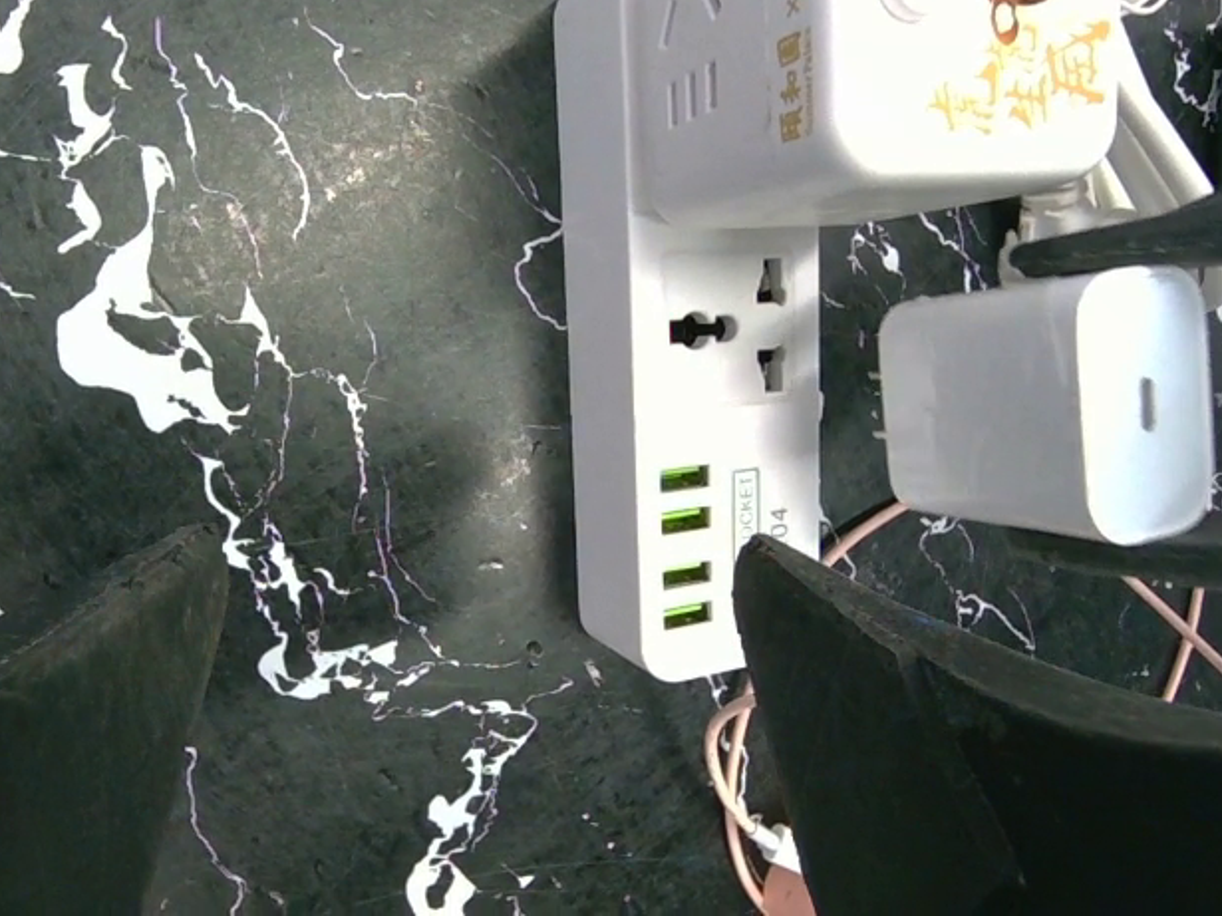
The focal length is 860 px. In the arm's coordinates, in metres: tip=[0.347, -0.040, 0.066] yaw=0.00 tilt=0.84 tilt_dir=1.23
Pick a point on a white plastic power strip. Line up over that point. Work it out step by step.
White plastic power strip: at (696, 414)
Spot straight below the gripper: (401, 503)
Gap right in the image ~ 0.057 m
Gap up in the image ~ 0.021 m
Image right, in the arm's axes = (cos(yaw), sin(yaw)) = (cos(0.00), sin(0.00)) = (1.000, 0.000)
Image up, in the arm's axes = (-sin(yaw), cos(yaw)) = (0.000, 1.000)
Move = gap right * image right + gap up * image up = 0.057 * (1.000, 0.000) + 0.021 * (0.000, 1.000) = (0.057, 0.021) m
New position = tip + move = (0.347, -0.040) + (0.057, 0.021) = (0.404, -0.019) m
Length of the move = sqrt(0.057**2 + 0.021**2) = 0.061 m
Lined up to begin with (within 0.02 m)? 0.061 >= 0.02, so no
